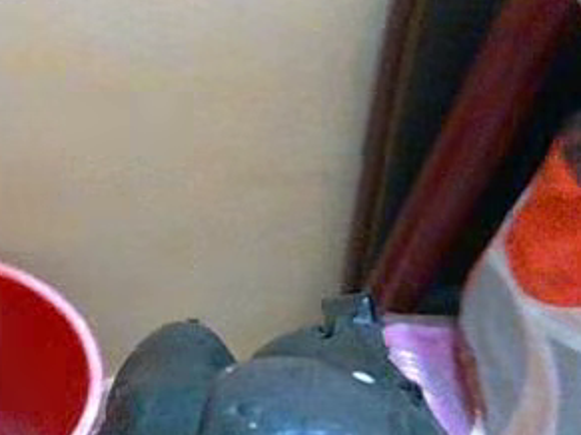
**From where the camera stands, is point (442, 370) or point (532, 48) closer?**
point (532, 48)

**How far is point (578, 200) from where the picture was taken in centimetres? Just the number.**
52.3

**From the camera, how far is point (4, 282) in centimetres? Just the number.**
69.1

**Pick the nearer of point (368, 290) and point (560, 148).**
point (560, 148)

